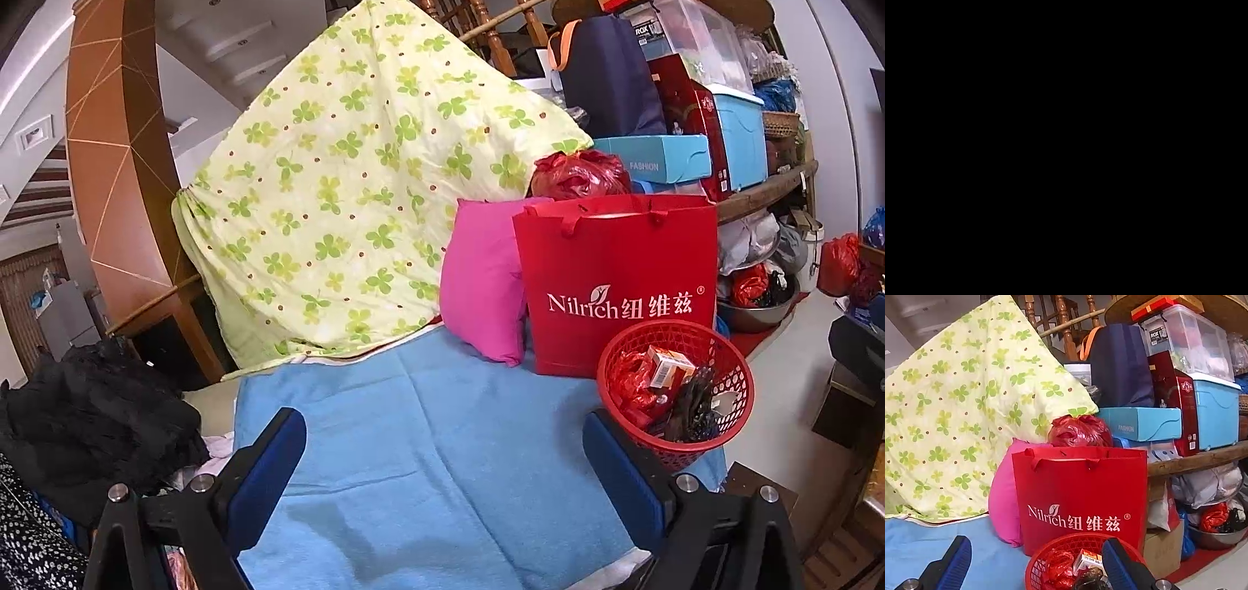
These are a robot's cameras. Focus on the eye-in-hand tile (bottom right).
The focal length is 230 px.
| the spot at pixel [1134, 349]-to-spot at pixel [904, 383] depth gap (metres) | 0.333 |
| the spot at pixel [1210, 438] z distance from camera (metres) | 0.928 |
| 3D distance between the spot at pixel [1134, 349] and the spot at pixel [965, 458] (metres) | 1.093 |
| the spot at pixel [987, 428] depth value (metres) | 1.212 |
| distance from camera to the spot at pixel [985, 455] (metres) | 1.307 |
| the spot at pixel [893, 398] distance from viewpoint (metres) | 1.154 |
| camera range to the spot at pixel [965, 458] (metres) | 1.281 |
